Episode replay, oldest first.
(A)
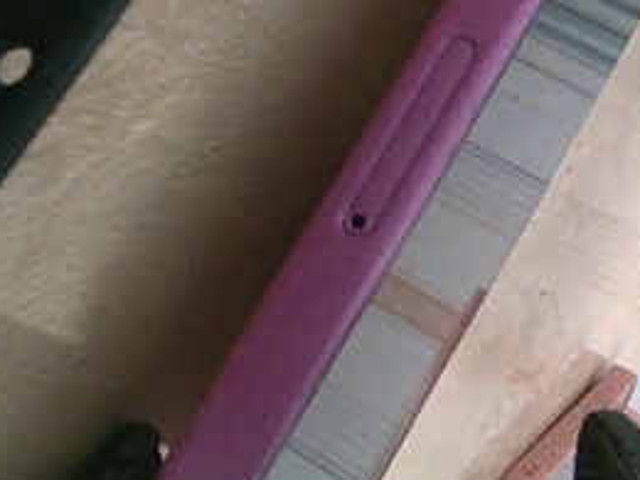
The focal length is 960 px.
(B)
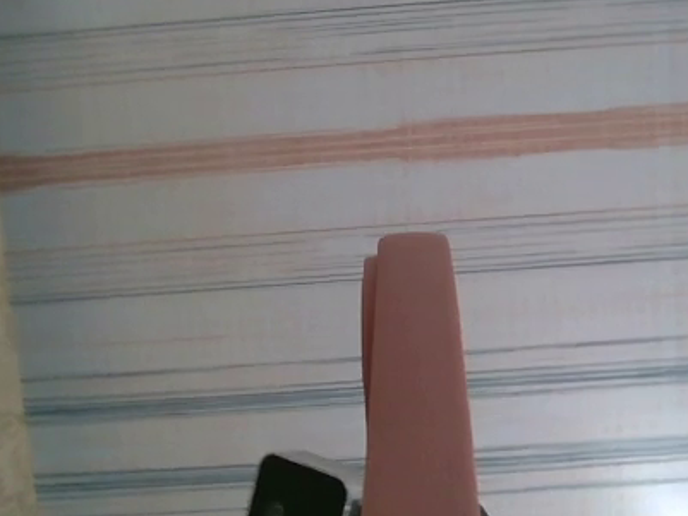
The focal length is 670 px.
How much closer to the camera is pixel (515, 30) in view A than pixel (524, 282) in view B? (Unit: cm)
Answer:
51
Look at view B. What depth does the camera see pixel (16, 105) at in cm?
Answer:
64
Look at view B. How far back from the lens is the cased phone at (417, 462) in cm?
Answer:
7
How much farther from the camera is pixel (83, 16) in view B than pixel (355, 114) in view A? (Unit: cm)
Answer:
52
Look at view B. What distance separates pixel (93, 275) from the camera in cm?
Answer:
64
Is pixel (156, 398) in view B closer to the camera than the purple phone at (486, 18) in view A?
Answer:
No
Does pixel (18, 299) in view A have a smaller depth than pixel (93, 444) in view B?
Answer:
Yes
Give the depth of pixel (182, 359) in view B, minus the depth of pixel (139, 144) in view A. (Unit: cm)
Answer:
56
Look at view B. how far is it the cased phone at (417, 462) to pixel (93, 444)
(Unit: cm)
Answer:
65
